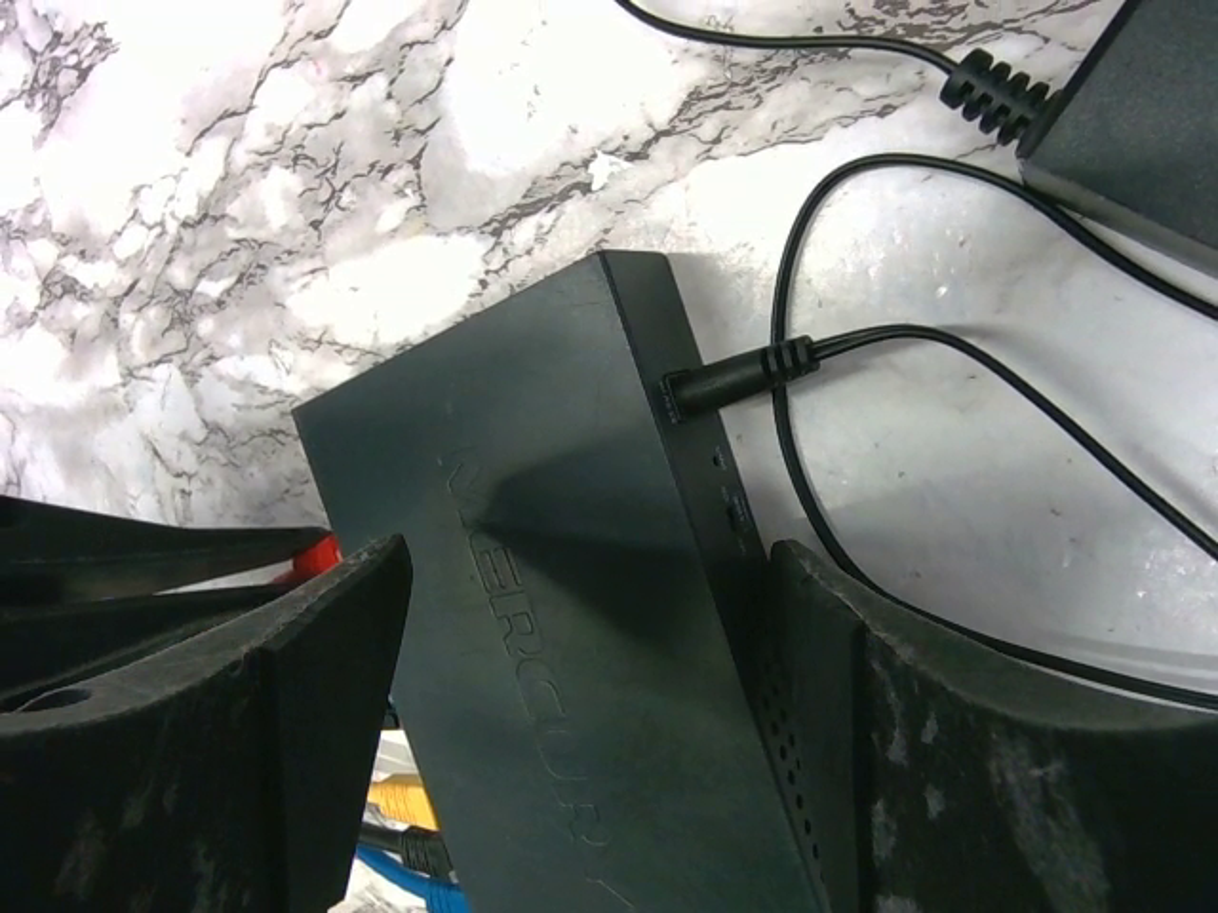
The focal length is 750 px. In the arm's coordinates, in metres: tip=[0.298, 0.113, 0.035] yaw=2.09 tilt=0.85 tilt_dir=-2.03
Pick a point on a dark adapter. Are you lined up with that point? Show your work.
Dark adapter: at (1142, 97)
Where the gripper would land if lowered vertically: (585, 559)
Gap right in the picture ≈ 0.084 m
Gap up in the picture ≈ 0.071 m
Picture right, in the arm's axes = (cos(yaw), sin(yaw)) = (cos(2.09), sin(2.09)) = (-0.496, 0.868)
Picture up, in the arm's axes = (-sin(yaw), cos(yaw)) = (-0.868, -0.496)
Move = gap right · picture right + gap up · picture up = 0.084 · (-0.496, 0.868) + 0.071 · (-0.868, -0.496) = (-0.103, 0.038) m
Target = tip + move = (0.298, 0.113) + (-0.103, 0.038) = (0.195, 0.151) m
Length of the move = √((-0.103)² + 0.038²) = 0.110 m
Lined up (within 0.02 m)? 0.110 ≥ 0.02, so no
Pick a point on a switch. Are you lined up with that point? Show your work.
Switch: at (573, 630)
Where the gripper would land if lowered vertically: (585, 559)
Gap right in the picture ≈ -0.003 m
Gap up in the picture ≈ -0.016 m
Picture right, in the arm's axes = (cos(yaw), sin(yaw)) = (cos(2.09), sin(2.09)) = (-0.496, 0.868)
Picture up, in the arm's axes = (-sin(yaw), cos(yaw)) = (-0.868, -0.496)
Move = gap right · picture right + gap up · picture up = -0.003 · (-0.496, 0.868) + (-0.016) · (-0.868, -0.496) = (0.015, 0.005) m
Target = tip + move = (0.298, 0.113) + (0.015, 0.005) = (0.313, 0.118) m
Length of the move = √(0.015² + 0.005²) = 0.016 m
Lined up (within 0.02 m)? 0.016 < 0.02, so yes
